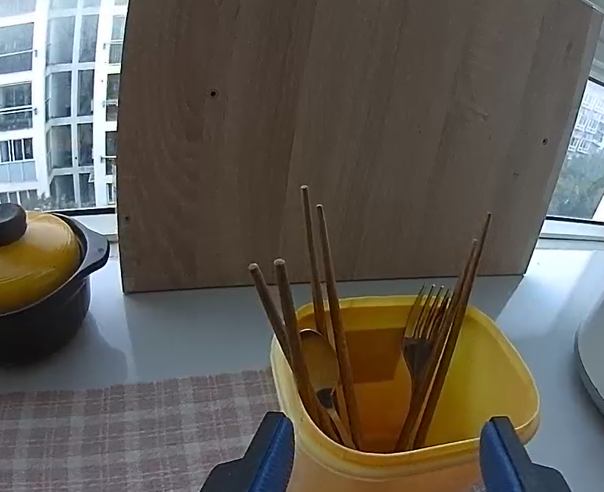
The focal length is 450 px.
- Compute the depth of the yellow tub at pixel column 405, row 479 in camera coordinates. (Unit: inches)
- 7.6in.
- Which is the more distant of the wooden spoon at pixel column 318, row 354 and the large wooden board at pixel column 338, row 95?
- The large wooden board.
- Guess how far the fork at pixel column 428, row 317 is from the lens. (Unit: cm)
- 28.7cm.
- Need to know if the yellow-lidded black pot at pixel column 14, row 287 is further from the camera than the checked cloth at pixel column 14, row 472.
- Yes.
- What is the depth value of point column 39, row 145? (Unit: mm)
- 493mm.
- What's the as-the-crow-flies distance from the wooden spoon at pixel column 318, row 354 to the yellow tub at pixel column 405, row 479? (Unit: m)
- 0.088m.
